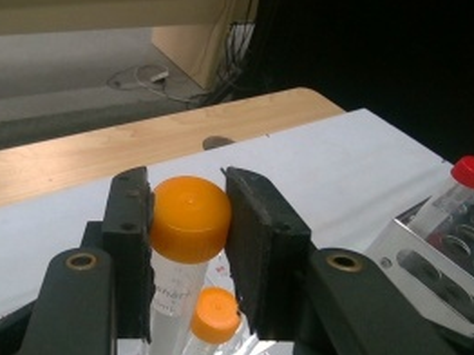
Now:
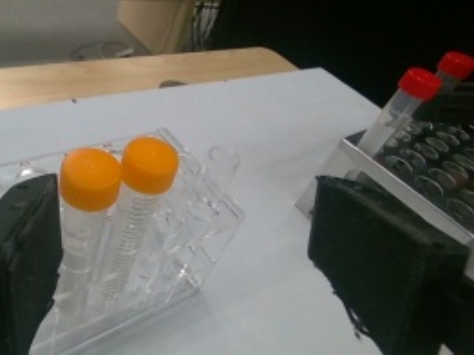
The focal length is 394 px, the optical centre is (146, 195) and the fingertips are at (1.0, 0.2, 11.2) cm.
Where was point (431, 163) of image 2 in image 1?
out of view
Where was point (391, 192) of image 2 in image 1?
[450, 278]
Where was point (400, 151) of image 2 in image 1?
[456, 228]
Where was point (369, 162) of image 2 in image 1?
[422, 243]
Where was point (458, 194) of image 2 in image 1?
out of view
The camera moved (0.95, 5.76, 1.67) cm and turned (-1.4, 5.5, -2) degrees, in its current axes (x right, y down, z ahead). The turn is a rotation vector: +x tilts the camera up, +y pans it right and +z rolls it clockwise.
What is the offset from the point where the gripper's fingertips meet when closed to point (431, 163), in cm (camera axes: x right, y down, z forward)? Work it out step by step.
Match in image 1: out of view, so can't triangulate
Estimated depth: about 28.9 cm
Right of the camera: about 21.2 cm
Down from the camera: about -2.4 cm
Offset = (right, down, depth) - fingertips = (21.2, -2.4, 28.9) - (1.0, 0.2, 11.2) = (20.2, -2.6, 17.7) cm
Is that point where the fingertips would close? no
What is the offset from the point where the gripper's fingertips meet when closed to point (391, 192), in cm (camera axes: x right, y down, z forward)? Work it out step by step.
Match in image 1: (450, 278)
Lens distortion: small
Corrected for the turn = (450, 278) rotated by (1.4, -5.5, 2) degrees = (390, 272)
Shift in y = 272 - 192 = 80 px
Pixels from centre = 272 - 195 = 77 px
Depth = (focal length * move down - pixels from centre * move ahead) / shift = (394 * 5.76 - 77 * 1.67) / 80 = (2269.44 - 128.59) / 80 = 2140.85 / 80 = 26.8 cm
Right of the camera = (x - centre x) * depth / focal length = (391 - 146) * 26.8 / 394 = 16.7 cm
Down from the camera = (y - centre y) * depth / focal length = (192 - 195) * 26.8 / 394 = -0.2 cm
Offset = (right, down, depth) - fingertips = (16.7, -0.2, 26.8) - (1.0, 0.2, 11.2) = (15.7, -0.4, 15.6) cm
Is that point where the fingertips would close? no
